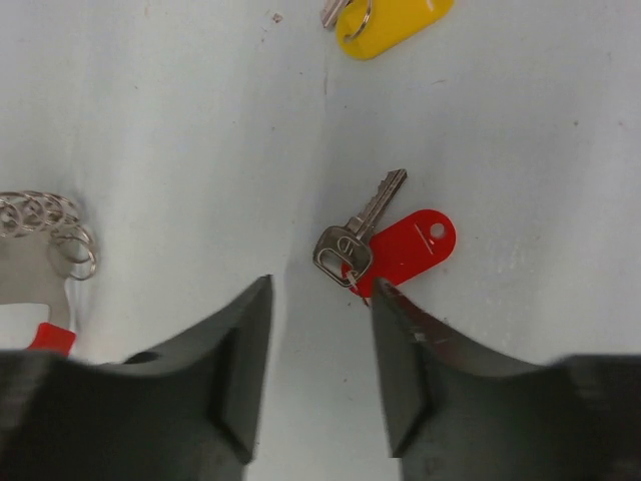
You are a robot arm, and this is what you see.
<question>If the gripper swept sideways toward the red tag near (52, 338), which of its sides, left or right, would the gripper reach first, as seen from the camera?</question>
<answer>right</answer>
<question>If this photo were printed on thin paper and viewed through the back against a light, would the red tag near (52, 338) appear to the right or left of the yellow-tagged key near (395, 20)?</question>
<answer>right</answer>
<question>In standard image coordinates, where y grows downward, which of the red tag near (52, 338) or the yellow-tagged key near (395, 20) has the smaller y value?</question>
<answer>the yellow-tagged key</answer>
